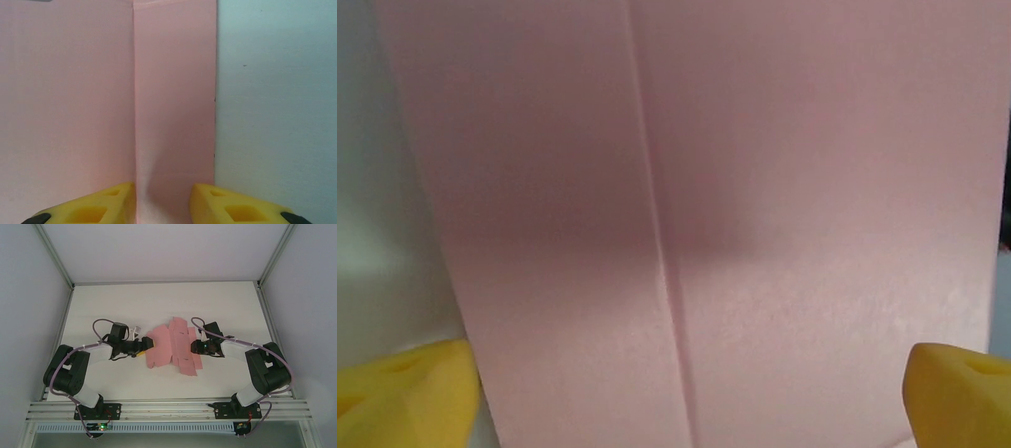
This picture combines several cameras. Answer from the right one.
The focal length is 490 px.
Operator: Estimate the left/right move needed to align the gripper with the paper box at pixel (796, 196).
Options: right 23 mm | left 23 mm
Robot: right 23 mm
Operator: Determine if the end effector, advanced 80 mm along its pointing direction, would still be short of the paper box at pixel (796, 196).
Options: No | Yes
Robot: No
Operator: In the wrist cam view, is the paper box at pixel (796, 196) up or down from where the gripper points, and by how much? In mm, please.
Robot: up 18 mm
